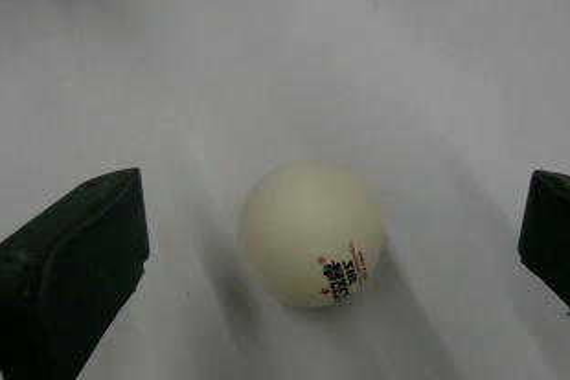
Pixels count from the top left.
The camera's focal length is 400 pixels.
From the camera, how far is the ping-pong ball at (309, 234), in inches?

3.7 inches

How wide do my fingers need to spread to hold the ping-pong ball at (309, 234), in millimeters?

38 millimeters

